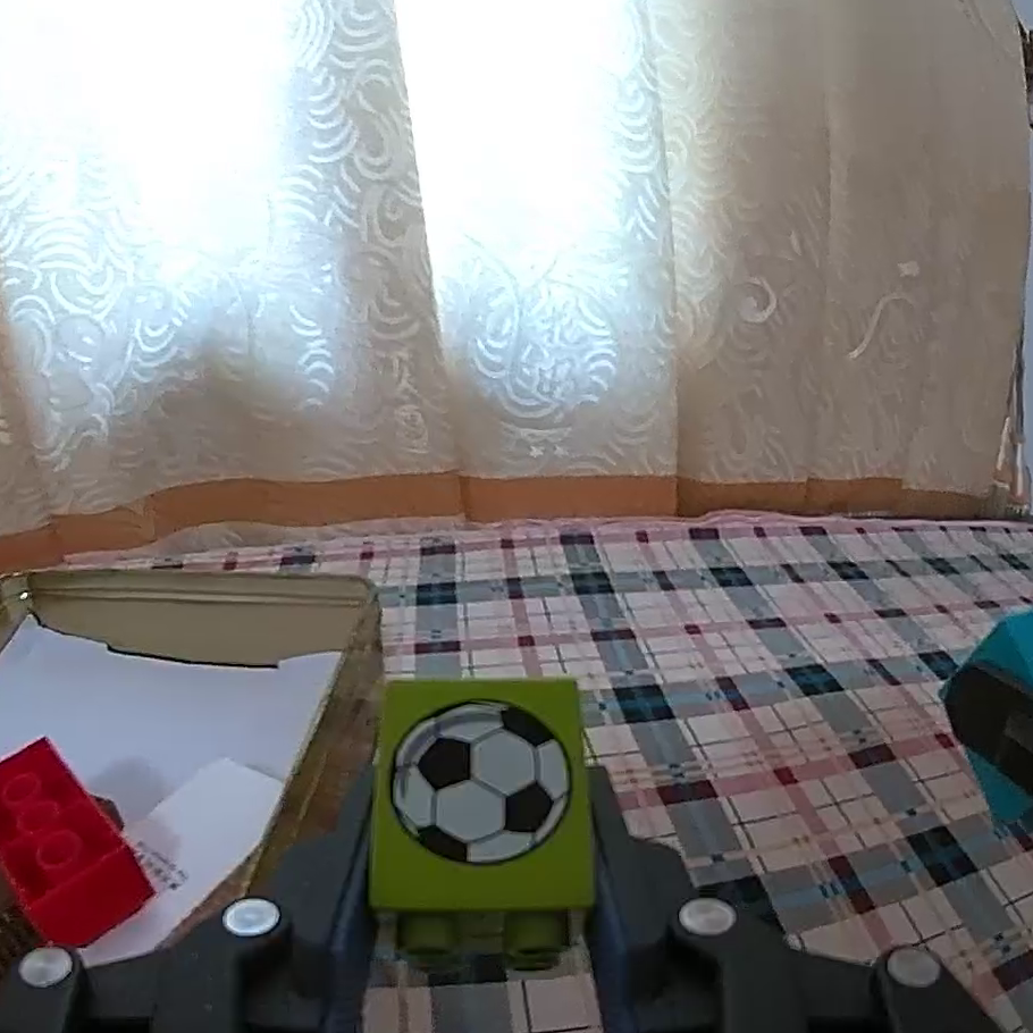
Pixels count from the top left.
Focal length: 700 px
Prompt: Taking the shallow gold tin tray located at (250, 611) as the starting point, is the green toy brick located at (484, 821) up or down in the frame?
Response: down

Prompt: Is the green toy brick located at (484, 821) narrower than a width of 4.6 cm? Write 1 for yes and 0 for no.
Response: 1

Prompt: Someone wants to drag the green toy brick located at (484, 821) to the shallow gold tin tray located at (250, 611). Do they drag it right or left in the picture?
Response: left

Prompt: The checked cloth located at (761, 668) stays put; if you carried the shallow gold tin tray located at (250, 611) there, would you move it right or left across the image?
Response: right

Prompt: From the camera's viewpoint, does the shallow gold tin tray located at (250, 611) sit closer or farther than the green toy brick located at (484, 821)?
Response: farther

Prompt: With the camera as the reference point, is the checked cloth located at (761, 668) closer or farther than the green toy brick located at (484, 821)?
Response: farther

